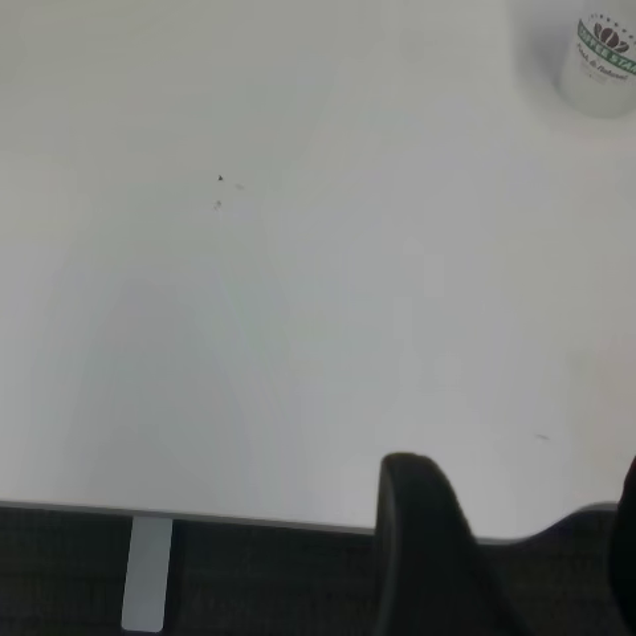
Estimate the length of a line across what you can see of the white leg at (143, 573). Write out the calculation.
Physical size ≈ 6.2 cm
Opposite edges: (125, 572), (168, 576)
Size in the image = √((168 - 125)² + (576 - 572)²) = 43 px
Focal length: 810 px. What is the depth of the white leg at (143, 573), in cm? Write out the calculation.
Distance from the camera = focal length · physical size / size in the image = 810 · 6.2 / 43 = 116.8 cm
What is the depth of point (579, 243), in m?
0.54
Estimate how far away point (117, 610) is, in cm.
118.6
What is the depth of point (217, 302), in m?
0.52
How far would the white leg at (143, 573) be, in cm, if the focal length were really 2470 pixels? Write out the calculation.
Distance from the camera = focal length · physical size / size in the image = 2470 · 6.2 / 43 = 356.1 cm
